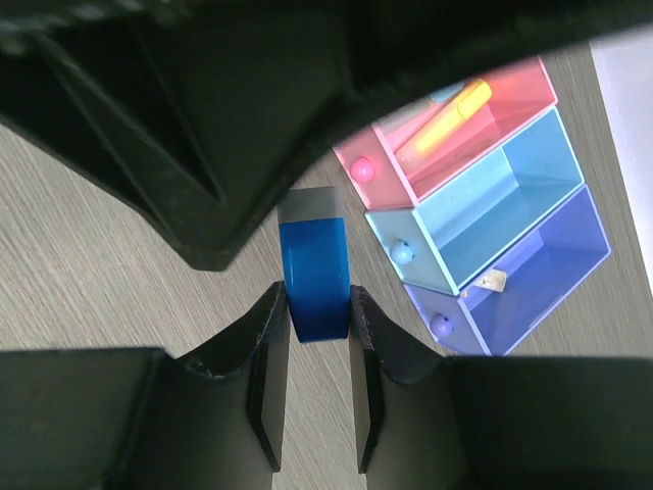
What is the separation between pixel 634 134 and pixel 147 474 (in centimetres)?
57.1

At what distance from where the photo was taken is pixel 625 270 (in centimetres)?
47.9

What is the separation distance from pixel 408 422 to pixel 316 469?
1.114 feet

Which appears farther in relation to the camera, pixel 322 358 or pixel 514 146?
pixel 514 146

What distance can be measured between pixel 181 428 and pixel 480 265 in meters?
0.301

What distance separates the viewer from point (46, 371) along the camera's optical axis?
33 mm

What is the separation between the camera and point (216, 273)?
30.7 centimetres

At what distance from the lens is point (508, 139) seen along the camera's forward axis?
31.3 centimetres

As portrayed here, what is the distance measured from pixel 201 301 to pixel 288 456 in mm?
153

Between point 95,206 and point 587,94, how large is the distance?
0.501 m

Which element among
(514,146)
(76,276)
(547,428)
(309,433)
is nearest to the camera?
(547,428)

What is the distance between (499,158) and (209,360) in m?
0.389

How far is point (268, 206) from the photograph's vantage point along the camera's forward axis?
3.35 inches

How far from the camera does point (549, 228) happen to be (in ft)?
1.328

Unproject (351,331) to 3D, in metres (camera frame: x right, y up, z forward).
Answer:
(0.008, -0.029, 0.134)

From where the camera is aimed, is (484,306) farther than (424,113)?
Yes

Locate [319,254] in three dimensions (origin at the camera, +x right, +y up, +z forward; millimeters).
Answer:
(-3, -3, 125)

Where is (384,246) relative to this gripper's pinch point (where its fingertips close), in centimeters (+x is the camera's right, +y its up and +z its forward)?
(5.2, 1.6, 20.4)

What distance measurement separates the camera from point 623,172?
1.556 ft

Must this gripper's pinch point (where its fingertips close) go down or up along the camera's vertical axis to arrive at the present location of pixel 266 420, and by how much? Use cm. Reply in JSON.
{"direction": "down", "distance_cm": 1.9}

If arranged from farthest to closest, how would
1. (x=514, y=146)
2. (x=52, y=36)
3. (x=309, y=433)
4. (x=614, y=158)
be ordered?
(x=614, y=158)
(x=514, y=146)
(x=309, y=433)
(x=52, y=36)

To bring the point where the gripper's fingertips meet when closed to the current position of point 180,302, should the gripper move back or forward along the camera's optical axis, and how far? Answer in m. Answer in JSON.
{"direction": "forward", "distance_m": 0.149}

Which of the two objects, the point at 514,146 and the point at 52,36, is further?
the point at 514,146

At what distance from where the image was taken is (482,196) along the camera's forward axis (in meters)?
0.392

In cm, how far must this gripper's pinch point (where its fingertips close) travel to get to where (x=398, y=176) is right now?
14.9

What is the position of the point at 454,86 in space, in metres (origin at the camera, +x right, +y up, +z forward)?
(0.015, 0.018, 0.046)

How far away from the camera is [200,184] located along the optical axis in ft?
0.277
